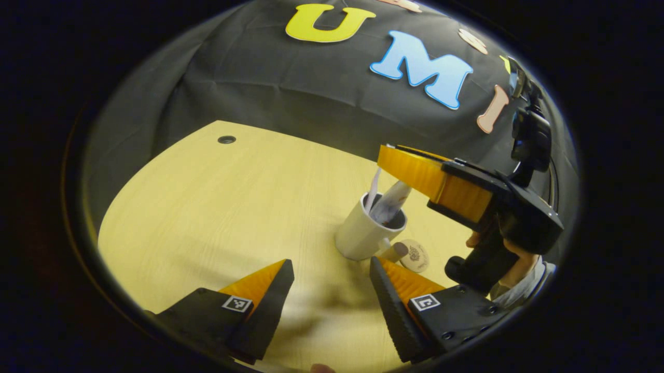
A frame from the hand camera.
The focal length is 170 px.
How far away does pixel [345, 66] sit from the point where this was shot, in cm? 47.6 cm.
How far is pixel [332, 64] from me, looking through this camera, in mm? 477 mm.
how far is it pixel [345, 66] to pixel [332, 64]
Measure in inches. 2.1 in.
